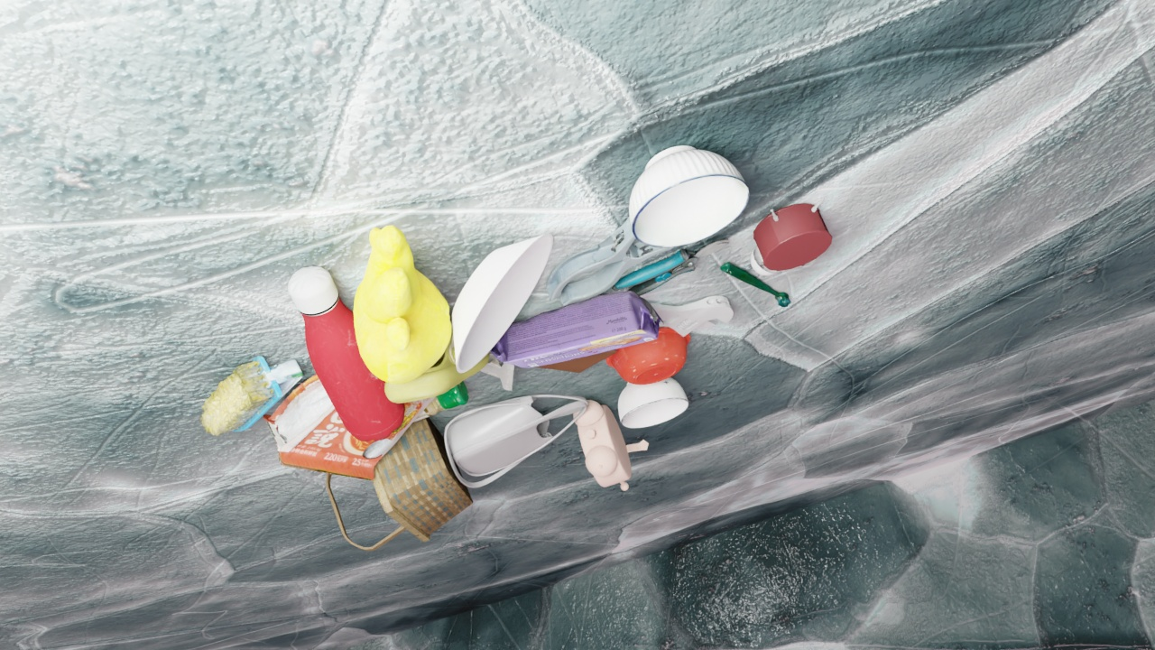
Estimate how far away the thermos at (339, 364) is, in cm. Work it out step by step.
Edge pixels: (295, 271), (386, 437)
Actual size across the line of sight ≈ 20.4 cm
Size in pixels = √((386 − 295)² + (437 − 271)²) = 189 px
Focal length ≈ 830 px
Distance = focal length × actual size ÷ size in pixels = 830 × 20.4 ÷ 189 = 89.6 cm
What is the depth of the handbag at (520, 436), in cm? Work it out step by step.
Edge pixels: (459, 480), (582, 398)
Actual size across the line of sight ≈ 23.0 cm
Size in pixels = √((582 − 459)² + (480 − 398)²) = 148 px
Distance = focal length × actual size ÷ size in pixels = 830 × 23.0 ÷ 148 = 129.0 cm
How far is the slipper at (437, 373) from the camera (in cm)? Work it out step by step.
Edge pixels: (406, 403), (485, 356)
Actual size across the line of sight ≈ 10.5 cm
Size in pixels = √((485 − 406)² + (403 − 356)²) = 92 px
Distance = focal length × actual size ÷ size in pixels = 830 × 10.5 ÷ 92 = 94.7 cm
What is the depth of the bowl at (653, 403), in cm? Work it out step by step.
Edge pixels: (617, 407), (688, 399)
Actual size across the line of sight ≈ 11.5 cm
Size in pixels = √((688 − 617)² + (407 − 399)²) = 71 px
Distance = focal length × actual size ÷ size in pixels = 830 × 11.5 ÷ 71 = 134.4 cm
